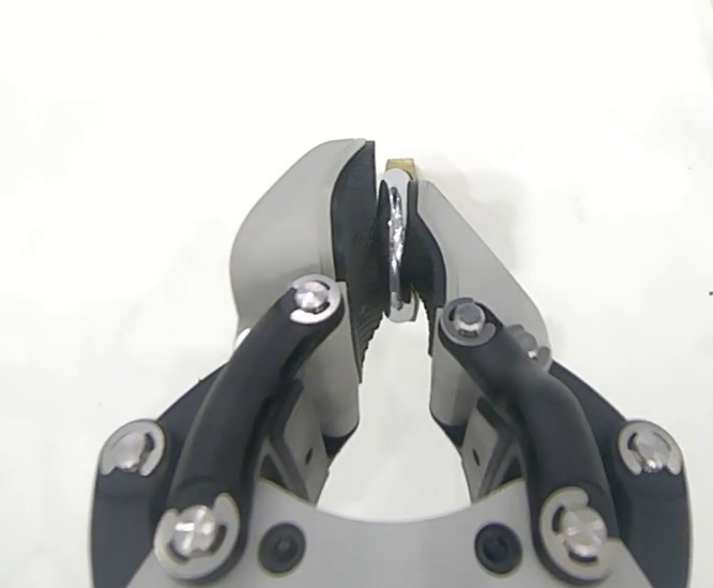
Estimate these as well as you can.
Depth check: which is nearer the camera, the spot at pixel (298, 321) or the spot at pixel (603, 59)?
the spot at pixel (298, 321)

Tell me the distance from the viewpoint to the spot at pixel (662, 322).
16.6 cm

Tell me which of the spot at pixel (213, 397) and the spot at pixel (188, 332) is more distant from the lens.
the spot at pixel (188, 332)

